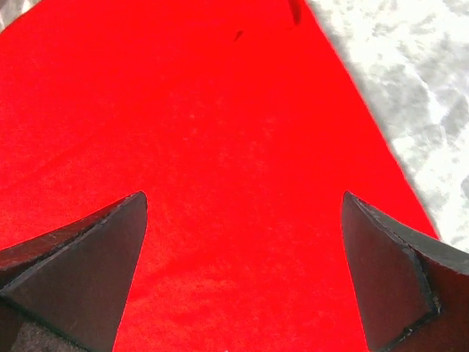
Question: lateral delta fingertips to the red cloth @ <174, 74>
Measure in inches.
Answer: Best guess: 2.0in left.

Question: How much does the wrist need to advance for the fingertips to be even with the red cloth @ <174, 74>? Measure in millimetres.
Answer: Estimated 119mm.

